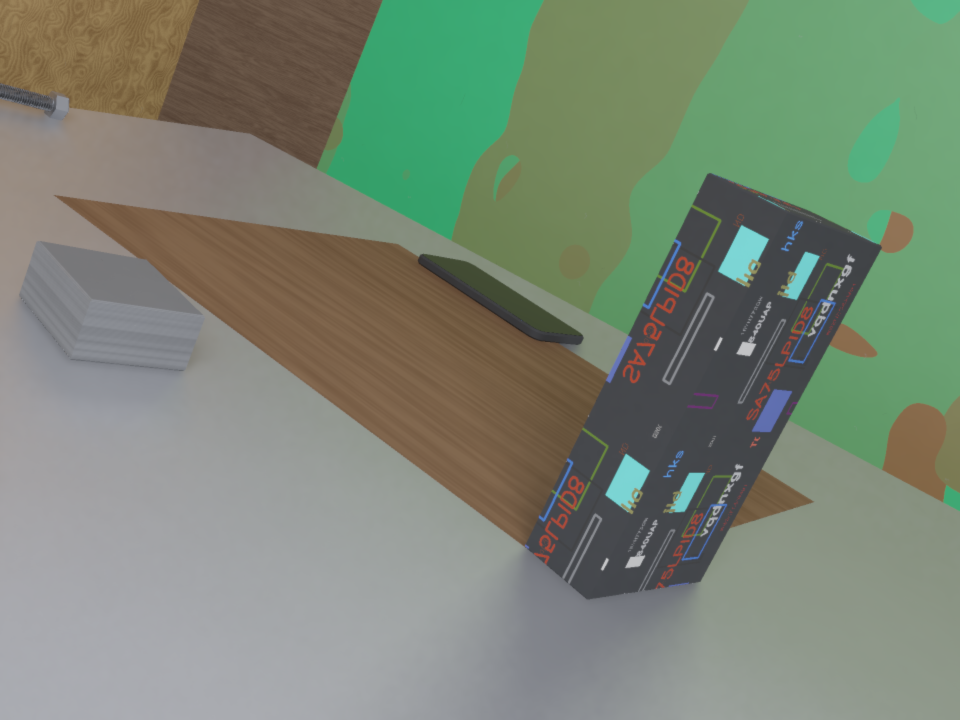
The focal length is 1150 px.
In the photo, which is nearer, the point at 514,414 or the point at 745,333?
the point at 745,333

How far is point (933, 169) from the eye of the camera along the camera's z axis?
3.651 feet

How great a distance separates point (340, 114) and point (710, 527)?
93.0 cm

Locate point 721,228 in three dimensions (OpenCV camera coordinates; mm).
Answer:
(99, -54, 472)

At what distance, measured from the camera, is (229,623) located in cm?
37.4

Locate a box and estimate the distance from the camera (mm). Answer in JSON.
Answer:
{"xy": [699, 391], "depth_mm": 477}

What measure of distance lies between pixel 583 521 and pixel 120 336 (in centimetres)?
22.3

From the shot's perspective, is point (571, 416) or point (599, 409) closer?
point (599, 409)

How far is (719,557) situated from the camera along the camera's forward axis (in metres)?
0.623

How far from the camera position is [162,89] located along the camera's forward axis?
49.11 inches

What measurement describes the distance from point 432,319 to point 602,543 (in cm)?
35.5

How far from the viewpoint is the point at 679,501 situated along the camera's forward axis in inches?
20.28

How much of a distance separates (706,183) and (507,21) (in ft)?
2.778

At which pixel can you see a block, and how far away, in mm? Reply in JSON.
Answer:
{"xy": [110, 308], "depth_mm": 508}

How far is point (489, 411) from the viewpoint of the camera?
687 mm

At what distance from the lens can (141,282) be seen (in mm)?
547

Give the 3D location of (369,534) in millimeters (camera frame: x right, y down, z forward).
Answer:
(-45, 72, 474)

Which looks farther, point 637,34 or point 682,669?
point 637,34

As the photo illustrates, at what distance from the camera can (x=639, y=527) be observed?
0.501 metres
